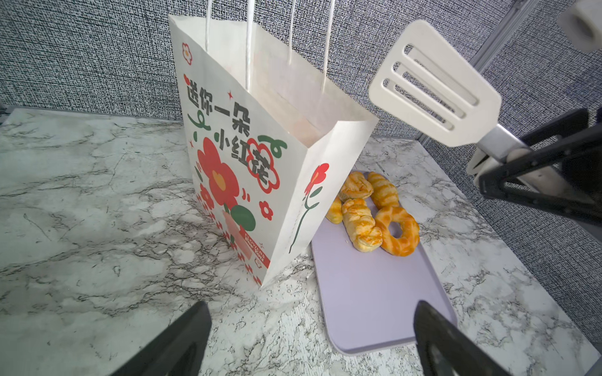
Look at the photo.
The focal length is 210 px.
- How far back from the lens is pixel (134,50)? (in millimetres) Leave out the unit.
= 428
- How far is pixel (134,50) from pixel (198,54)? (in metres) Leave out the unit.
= 0.368
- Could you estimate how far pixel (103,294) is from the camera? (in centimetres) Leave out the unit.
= 27.5
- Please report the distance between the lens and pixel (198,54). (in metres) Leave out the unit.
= 0.202
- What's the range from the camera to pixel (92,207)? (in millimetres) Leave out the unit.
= 334
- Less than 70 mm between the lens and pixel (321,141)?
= No.
